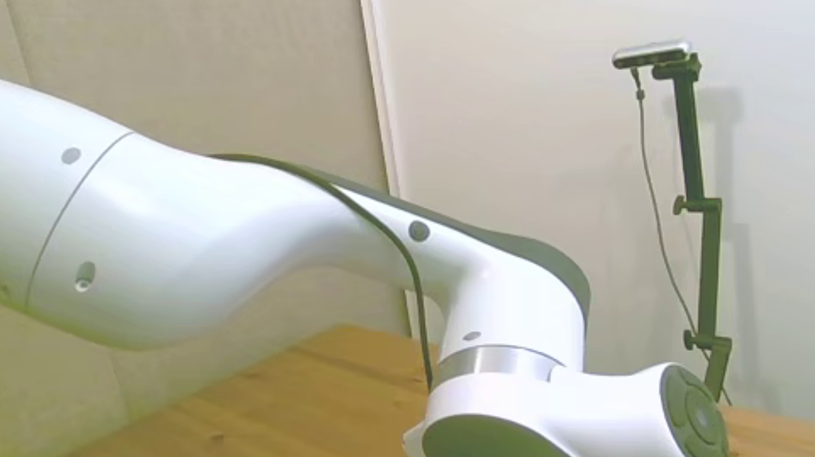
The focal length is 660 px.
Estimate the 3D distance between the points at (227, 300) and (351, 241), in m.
0.098
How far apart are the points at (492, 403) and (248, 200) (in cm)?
17.2
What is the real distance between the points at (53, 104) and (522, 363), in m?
0.282
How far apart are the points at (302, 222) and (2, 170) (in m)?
0.144
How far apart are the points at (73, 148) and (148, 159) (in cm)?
3.2
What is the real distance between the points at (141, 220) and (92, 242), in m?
0.023
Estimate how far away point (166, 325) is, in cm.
32.6
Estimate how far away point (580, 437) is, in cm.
36.9
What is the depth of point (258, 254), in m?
0.349
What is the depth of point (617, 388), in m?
0.381
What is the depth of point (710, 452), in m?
0.374
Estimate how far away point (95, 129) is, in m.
0.327
